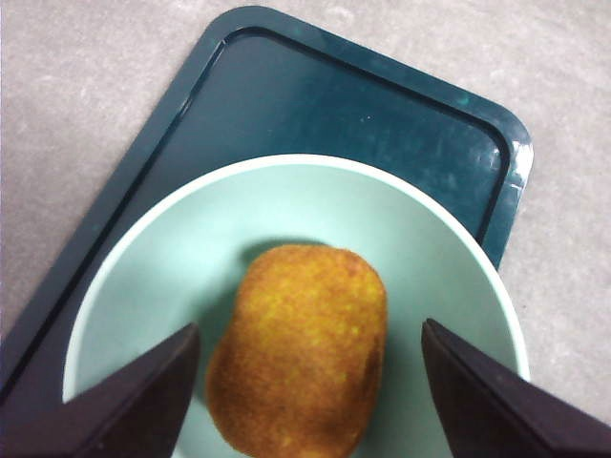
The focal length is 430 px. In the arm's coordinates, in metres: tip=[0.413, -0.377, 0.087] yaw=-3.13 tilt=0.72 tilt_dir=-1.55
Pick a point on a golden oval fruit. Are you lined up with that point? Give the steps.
Golden oval fruit: at (298, 348)
Where the gripper would land if lowered straight down: (316, 335)
Offset right in the picture ≈ -0.005 m
Offset up in the picture ≈ -0.004 m
Picture right, in the arm's axes = (cos(yaw), sin(yaw)) = (cos(-3.13), sin(-3.13)) = (-1.000, -0.012)
Picture up, in the arm's axes = (-sin(yaw), cos(yaw)) = (0.012, -1.000)
Move = offset right × picture right + offset up × picture up = -0.005 × (-1.000, -0.012) + (-0.004) × (0.012, -1.000) = (0.005, 0.004) m
Goal = tip + move = (0.413, -0.377) + (0.005, 0.004) = (0.418, -0.373) m
Distance to move = √(0.005² + 0.004²) = 0.006 m
Lined up (within 0.02 m)? 0.006 < 0.02, so yes
